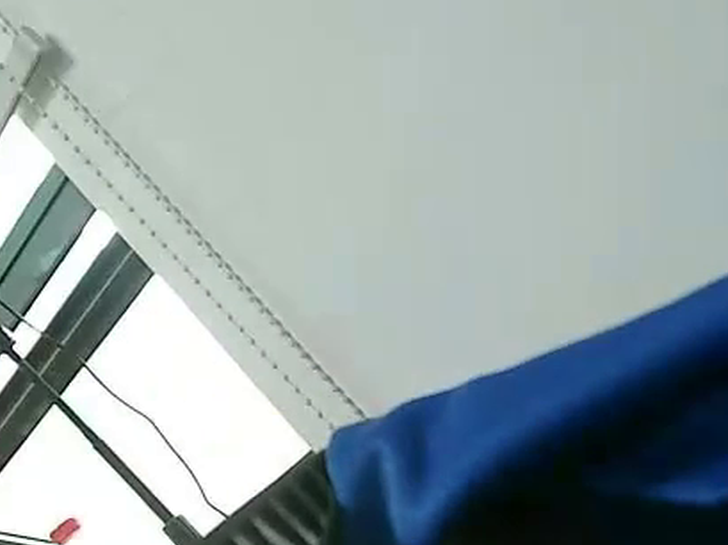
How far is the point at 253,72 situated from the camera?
2.074ft

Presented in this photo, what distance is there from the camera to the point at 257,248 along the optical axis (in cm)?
65.6

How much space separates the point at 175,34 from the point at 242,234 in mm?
164

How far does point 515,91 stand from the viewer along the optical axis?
1.753 ft

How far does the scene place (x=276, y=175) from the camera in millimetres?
636

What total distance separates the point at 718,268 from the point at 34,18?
23.34 inches

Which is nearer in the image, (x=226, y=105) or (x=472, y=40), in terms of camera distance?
(x=472, y=40)

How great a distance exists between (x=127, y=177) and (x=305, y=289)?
188mm

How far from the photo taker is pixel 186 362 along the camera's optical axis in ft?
3.842

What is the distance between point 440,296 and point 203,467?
0.729 meters

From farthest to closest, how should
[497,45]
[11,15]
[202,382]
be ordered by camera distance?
[202,382], [11,15], [497,45]

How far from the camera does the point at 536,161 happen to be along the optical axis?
1.751ft

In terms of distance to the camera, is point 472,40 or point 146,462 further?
point 146,462

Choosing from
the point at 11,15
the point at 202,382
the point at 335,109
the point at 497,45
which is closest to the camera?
the point at 497,45

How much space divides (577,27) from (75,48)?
42.7cm

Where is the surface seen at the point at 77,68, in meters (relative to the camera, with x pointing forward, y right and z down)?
(0.714, -0.239, -0.171)

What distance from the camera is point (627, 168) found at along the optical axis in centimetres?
50.4

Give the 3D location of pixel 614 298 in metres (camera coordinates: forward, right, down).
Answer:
(0.519, 0.166, 0.017)

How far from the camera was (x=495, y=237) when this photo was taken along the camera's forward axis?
556mm

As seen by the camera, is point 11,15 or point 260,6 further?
point 11,15

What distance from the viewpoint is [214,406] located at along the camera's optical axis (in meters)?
1.166

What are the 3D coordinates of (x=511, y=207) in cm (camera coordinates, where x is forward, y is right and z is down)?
(54.7, 10.1, -4.5)

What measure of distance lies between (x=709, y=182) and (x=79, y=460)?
1.148 meters
